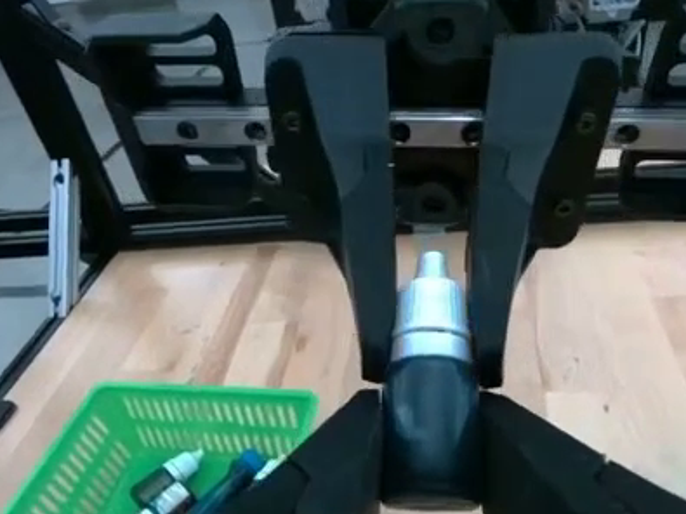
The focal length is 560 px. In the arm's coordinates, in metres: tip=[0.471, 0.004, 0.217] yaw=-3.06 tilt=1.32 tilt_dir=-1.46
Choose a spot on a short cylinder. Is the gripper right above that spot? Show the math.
Short cylinder: pixel (431, 341)
Where the gripper would land: (426, 411)
Offset right in the picture: about 0.002 m
Offset up in the picture: about 0.001 m
Picture right, in the arm's axes = (cos(yaw), sin(yaw)) = (cos(-3.06), sin(-3.06)) = (-0.997, -0.082)
Picture up, in the arm's axes = (-sin(yaw), cos(yaw)) = (0.082, -0.997)
Move = offset right * picture right + offset up * picture up = 0.002 * (-0.997, -0.082) + 0.001 * (0.082, -0.997) = (-0.002, -0.001) m
Target = tip + move = (0.471, 0.004) + (-0.002, -0.001) = (0.469, 0.003) m
Length of the move = sqrt((-0.002)^2 + (-0.001)^2) = 0.002 m
Lined up (within 0.02 m)? 0.002 < 0.02, so yes
